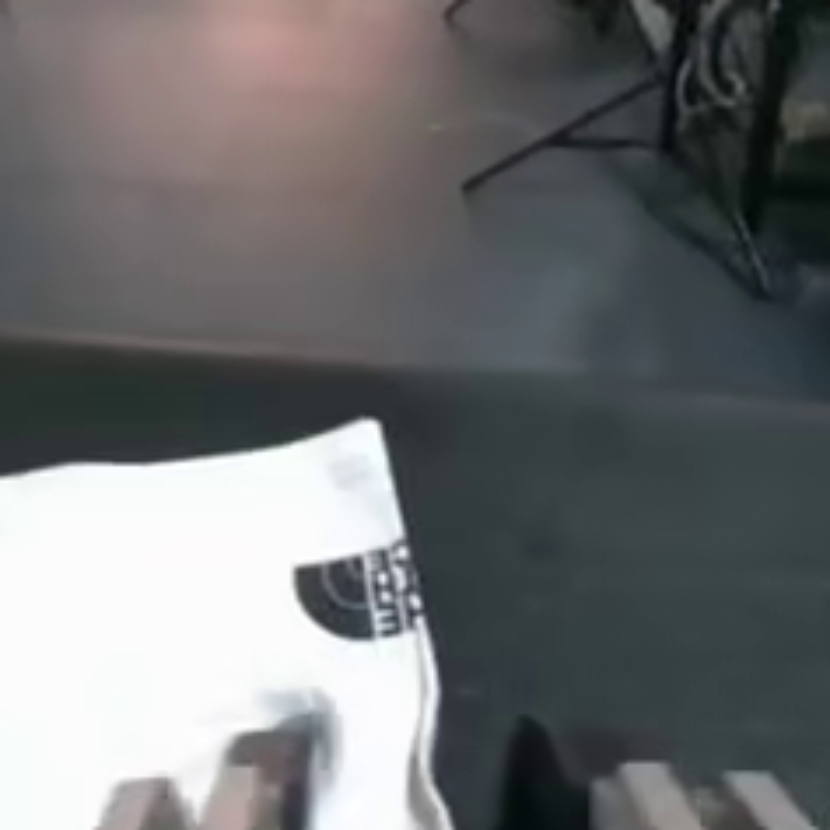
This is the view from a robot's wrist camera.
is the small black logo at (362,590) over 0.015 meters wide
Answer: Yep.
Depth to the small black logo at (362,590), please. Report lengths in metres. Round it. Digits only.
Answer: 0.26
